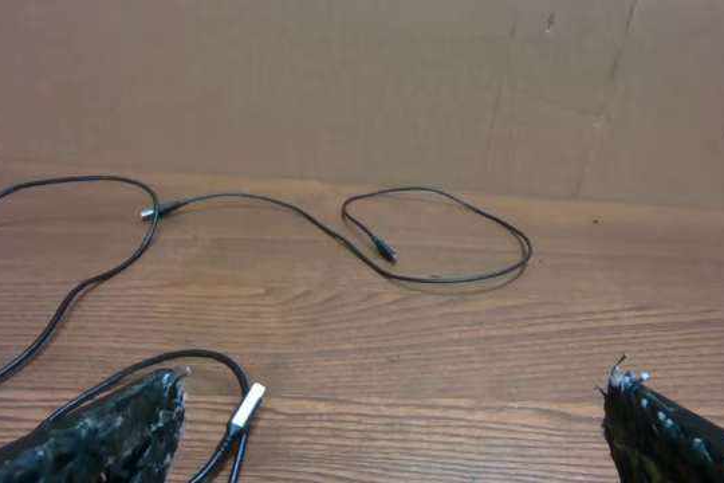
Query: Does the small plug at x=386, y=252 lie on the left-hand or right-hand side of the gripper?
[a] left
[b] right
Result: [a]
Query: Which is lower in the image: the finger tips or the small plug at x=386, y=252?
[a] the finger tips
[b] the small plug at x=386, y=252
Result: [a]
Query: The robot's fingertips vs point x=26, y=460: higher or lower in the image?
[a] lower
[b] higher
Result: [b]
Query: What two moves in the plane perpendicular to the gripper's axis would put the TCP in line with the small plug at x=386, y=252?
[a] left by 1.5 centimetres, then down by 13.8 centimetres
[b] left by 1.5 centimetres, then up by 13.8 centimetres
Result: [a]
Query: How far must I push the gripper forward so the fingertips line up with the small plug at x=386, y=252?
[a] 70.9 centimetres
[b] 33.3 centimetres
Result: [b]
